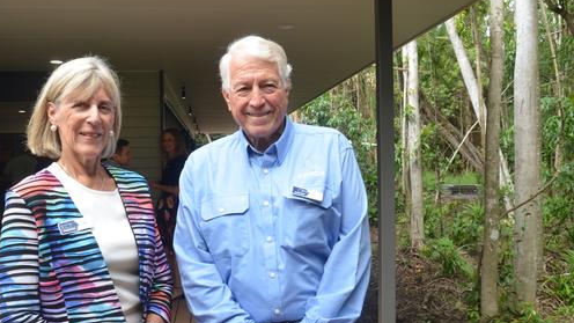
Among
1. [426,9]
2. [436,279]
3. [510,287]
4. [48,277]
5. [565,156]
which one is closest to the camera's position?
[48,277]

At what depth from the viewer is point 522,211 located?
568 centimetres

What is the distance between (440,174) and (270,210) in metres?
11.3

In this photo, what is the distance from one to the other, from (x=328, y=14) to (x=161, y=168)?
320 centimetres

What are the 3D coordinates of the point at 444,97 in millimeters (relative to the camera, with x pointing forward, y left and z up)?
(15040, -4322, 1740)

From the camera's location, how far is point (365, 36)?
15.5 ft

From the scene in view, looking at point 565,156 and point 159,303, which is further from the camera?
point 565,156

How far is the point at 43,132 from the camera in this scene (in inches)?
61.8

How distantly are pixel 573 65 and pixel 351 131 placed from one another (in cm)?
505

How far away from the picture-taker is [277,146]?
168 centimetres

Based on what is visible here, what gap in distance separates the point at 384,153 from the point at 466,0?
4.33 ft

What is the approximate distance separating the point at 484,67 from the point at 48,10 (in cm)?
925

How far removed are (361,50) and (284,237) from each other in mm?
4040

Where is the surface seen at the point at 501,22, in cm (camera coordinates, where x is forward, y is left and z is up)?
(477, -188, 122)

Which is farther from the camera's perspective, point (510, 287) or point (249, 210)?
point (510, 287)

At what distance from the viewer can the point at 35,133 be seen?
157 cm

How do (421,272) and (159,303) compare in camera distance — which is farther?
(421,272)

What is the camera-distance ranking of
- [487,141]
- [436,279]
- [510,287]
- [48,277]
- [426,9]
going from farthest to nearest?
[436,279] → [510,287] → [487,141] → [426,9] → [48,277]

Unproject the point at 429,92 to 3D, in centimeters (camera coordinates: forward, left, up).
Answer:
(1434, -373, 181)

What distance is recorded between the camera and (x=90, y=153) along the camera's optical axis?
153cm

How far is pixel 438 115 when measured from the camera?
13075 mm

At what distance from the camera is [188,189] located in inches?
66.9

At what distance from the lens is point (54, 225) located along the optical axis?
1417 mm
